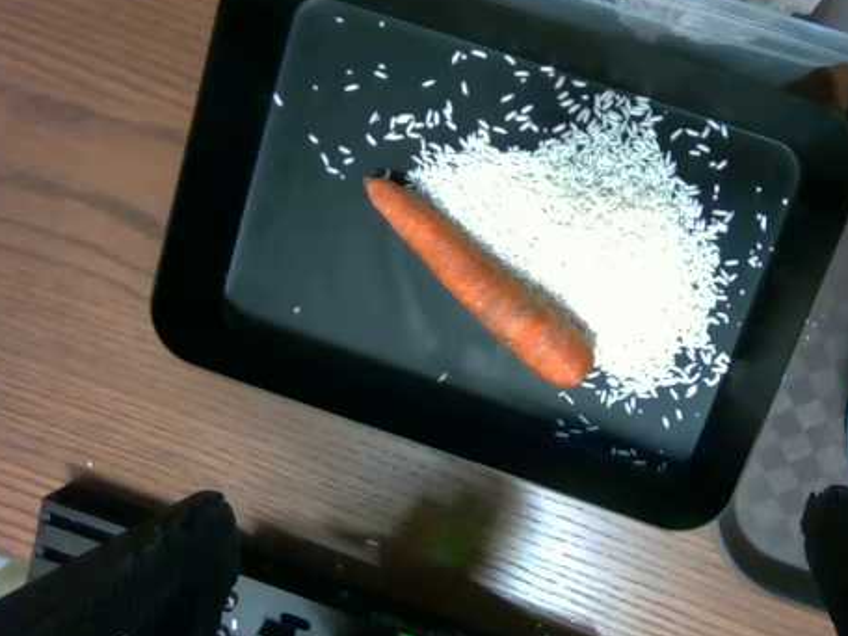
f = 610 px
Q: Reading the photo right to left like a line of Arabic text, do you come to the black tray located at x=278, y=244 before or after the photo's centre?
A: after
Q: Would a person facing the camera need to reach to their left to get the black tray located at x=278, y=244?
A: no
